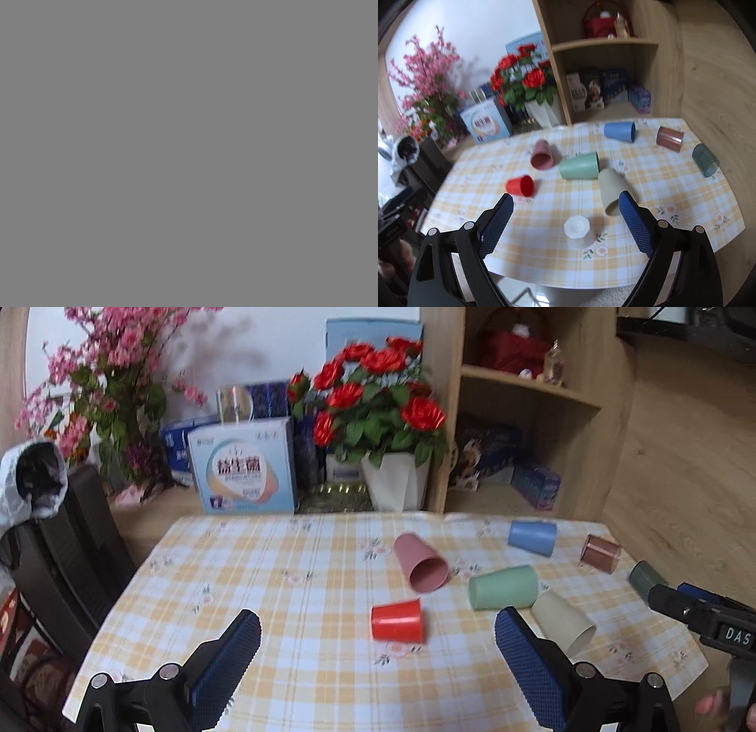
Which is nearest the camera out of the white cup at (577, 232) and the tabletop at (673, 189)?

the white cup

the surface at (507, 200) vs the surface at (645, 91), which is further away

the surface at (645, 91)

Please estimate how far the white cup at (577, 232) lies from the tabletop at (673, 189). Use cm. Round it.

28 cm

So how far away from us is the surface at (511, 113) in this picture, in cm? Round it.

83 cm

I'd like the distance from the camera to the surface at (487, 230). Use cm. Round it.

7 cm

